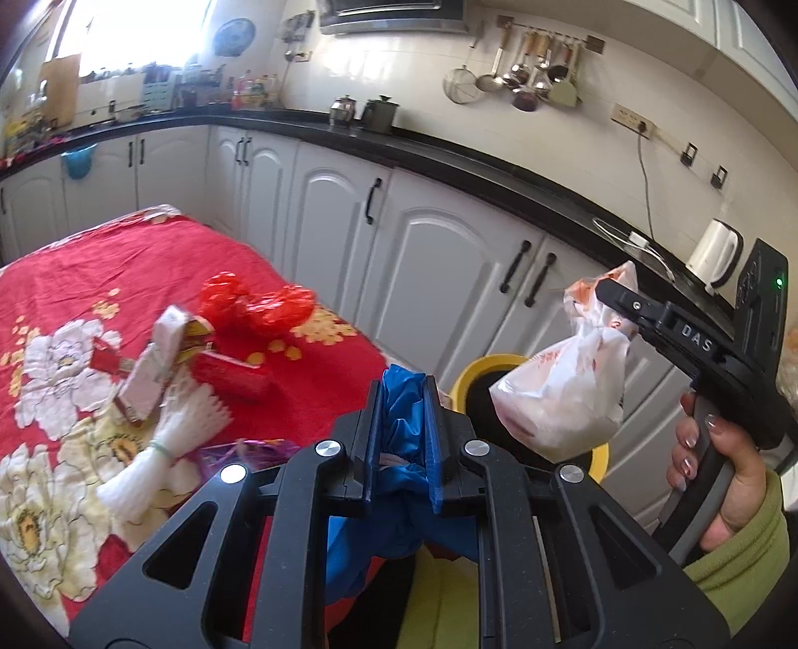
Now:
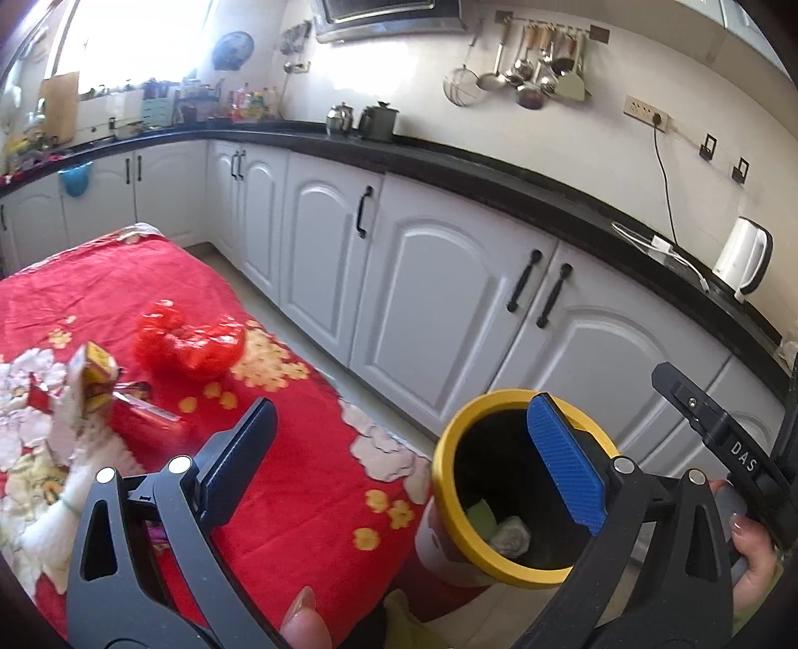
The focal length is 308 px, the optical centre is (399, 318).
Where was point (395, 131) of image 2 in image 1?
[394, 124]
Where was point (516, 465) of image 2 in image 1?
hidden
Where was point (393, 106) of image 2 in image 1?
[393, 100]
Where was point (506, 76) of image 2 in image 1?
[504, 79]
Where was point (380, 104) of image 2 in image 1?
[382, 97]
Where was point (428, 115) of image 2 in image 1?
[426, 110]
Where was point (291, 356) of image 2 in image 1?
[339, 318]
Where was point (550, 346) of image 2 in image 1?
[536, 322]
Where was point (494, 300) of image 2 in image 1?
[488, 282]
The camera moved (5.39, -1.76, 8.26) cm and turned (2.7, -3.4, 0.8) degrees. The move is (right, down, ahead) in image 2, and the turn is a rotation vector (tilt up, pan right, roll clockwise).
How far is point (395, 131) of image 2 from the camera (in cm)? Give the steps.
Match in image 1: (394, 124)
Lens distortion: too large to triangulate
Depth ≈ 115.8 cm
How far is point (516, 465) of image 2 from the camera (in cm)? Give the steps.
Match in image 1: hidden, so can't triangulate
Depth ≈ 43.5 cm
